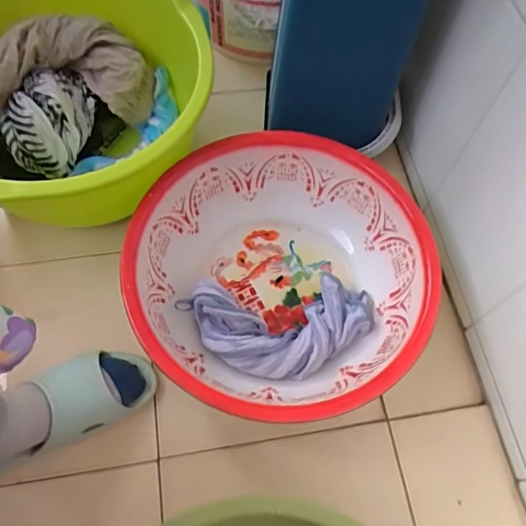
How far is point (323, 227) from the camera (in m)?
0.578
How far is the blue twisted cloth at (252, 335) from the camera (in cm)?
63.7
